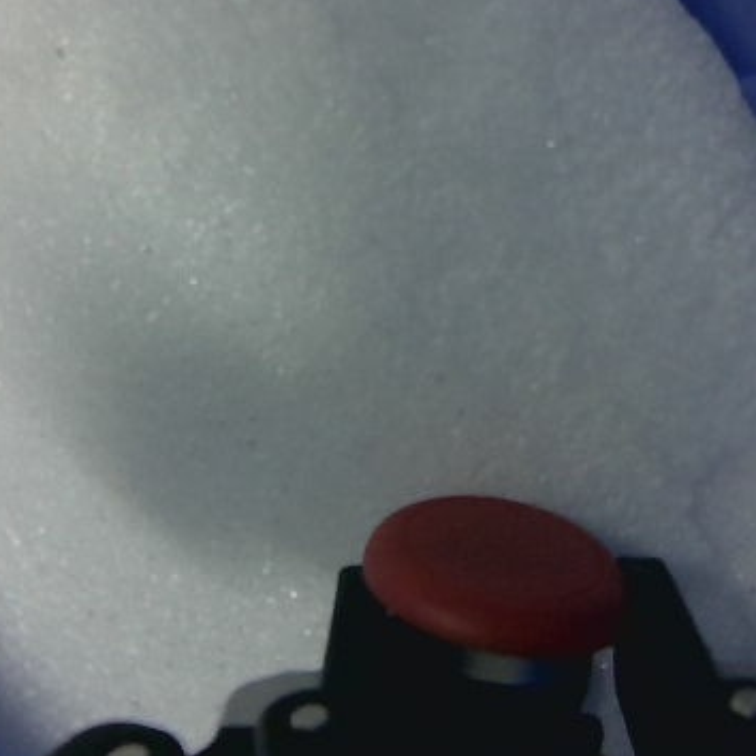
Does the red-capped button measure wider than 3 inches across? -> nope
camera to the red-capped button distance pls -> 6 inches
